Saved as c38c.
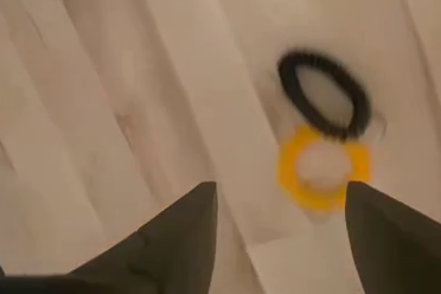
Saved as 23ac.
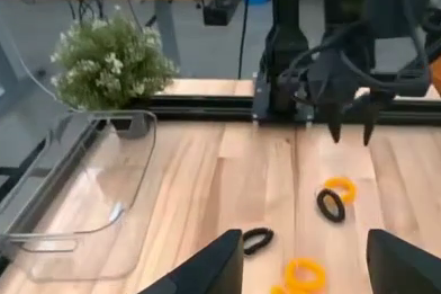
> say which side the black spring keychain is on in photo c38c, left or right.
Right
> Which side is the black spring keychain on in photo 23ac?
Right
